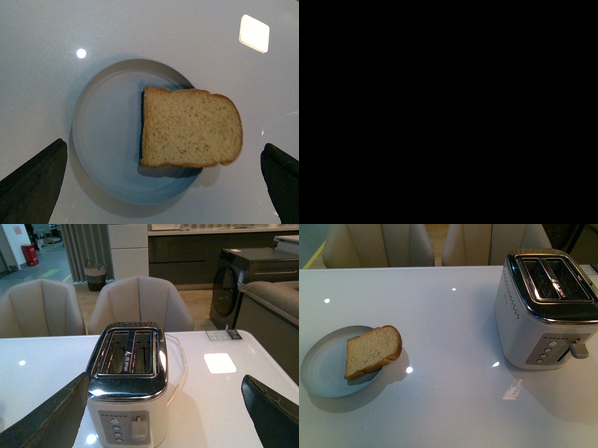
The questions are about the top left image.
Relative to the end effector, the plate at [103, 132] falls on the left.
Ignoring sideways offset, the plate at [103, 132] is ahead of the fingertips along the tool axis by 175mm.
